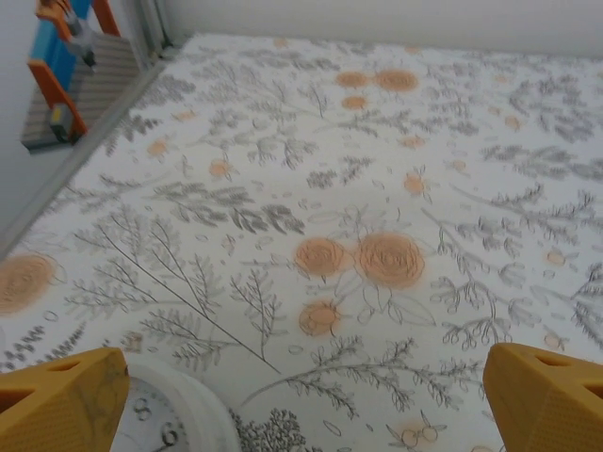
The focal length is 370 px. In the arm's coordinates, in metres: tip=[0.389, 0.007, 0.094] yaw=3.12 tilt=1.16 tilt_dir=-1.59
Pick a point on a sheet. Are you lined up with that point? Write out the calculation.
Sheet: pixel (315, 223)
Going straight down, the gripper lands at: (306, 440)
Gap right in the image ~ 0.007 m
Gap up in the image ~ 0.122 m
Image right, in the arm's axes = (cos(yaw), sin(yaw)) = (cos(3.12), sin(3.12)) = (-1.000, 0.022)
Image up, in the arm's axes = (-sin(yaw), cos(yaw)) = (-0.022, -1.000)
Move = gap right * image right + gap up * image up = 0.007 * (-1.000, 0.022) + 0.122 * (-0.022, -1.000) = (-0.010, -0.122) m
Target = tip + move = (0.389, 0.007) + (-0.010, -0.122) = (0.379, -0.115) m
Distance to move = sqrt((-0.010)**2 + (-0.122)**2) = 0.122 m
Lined up (within 0.02 m)? 0.122 >= 0.02, so no
